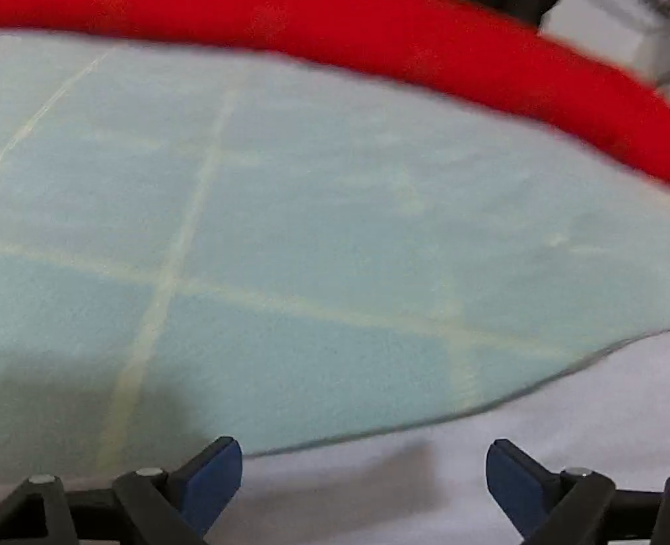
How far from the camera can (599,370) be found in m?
0.26

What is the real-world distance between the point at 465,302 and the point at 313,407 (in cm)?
13.2

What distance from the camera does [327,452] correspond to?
18.0 centimetres

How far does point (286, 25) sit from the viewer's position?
1.772 feet

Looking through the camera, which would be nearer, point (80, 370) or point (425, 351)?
point (80, 370)

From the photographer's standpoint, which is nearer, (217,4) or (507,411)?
(507,411)

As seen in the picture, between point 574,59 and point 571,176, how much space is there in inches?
12.70

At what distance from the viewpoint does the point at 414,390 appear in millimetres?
225

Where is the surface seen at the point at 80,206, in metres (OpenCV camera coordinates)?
(-0.149, -0.042, 0.259)

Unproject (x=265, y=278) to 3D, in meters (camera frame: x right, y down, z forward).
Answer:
(-0.037, 0.003, 0.257)

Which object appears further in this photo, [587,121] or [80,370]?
[587,121]

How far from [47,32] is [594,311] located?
67.1cm

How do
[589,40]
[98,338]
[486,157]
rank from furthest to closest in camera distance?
1. [589,40]
2. [486,157]
3. [98,338]

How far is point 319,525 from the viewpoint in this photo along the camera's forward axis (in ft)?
0.50

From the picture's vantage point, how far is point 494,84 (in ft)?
2.06

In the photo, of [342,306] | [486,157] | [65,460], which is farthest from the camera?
[486,157]

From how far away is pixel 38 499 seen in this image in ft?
0.25

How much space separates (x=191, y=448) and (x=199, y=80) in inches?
15.31

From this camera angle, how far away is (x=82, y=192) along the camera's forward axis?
0.27 meters

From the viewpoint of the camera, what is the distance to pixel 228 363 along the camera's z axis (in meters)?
0.21

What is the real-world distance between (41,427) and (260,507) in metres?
0.09

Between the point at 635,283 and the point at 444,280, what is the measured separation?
235 millimetres

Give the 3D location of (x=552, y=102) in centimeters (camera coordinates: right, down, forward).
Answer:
(32.5, -26.8, 66.7)
